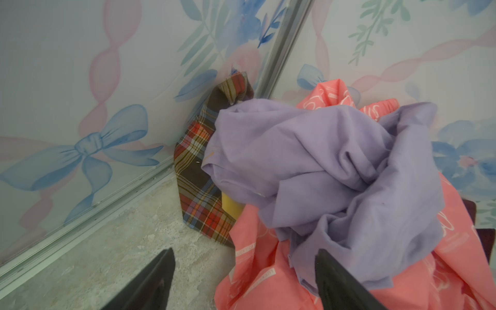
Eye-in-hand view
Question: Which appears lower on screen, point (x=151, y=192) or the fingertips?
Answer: the fingertips

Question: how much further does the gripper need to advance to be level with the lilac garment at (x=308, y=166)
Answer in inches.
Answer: roughly 4.7 in

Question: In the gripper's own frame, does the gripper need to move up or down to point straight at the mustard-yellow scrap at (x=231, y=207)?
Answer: down

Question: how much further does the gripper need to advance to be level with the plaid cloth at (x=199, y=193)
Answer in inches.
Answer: roughly 6.4 in

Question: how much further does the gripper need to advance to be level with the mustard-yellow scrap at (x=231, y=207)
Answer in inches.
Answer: roughly 5.6 in

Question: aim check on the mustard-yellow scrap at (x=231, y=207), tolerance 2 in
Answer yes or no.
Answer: no

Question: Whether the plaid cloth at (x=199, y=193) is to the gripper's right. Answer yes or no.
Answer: no

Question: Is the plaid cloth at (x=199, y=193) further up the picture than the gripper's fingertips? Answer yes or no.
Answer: yes

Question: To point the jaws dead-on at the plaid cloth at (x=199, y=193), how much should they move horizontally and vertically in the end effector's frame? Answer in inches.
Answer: 2.7 in left, 3.1 in down

